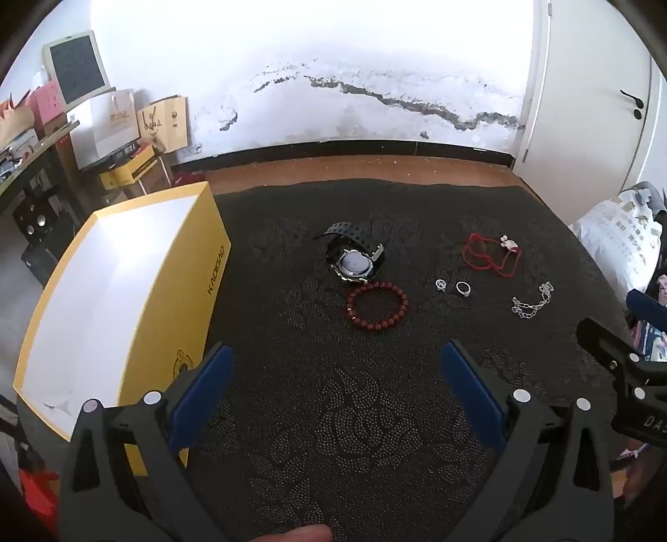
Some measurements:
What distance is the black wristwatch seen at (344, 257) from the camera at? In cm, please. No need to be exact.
30 centimeters.
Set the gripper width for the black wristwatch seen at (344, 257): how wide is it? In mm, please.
71 millimeters.
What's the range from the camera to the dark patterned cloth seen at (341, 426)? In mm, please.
197 millimeters.
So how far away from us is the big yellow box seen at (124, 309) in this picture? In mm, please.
272 millimeters.
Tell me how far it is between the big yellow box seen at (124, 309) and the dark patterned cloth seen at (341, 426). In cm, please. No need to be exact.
33 centimeters.
